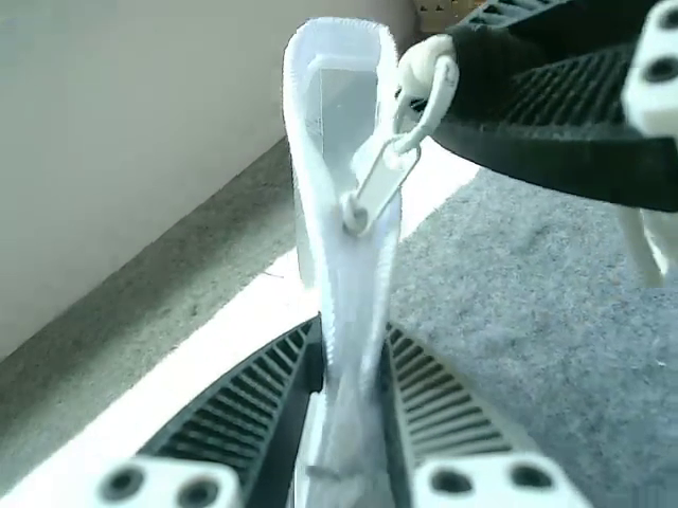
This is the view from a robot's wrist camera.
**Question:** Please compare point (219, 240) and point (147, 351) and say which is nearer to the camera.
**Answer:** Point (147, 351), by the look of it.

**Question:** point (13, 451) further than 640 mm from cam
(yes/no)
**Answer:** no

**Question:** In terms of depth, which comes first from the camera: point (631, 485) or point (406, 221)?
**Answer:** Point (631, 485) is closer to the camera.

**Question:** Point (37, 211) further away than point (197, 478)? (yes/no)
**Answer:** yes

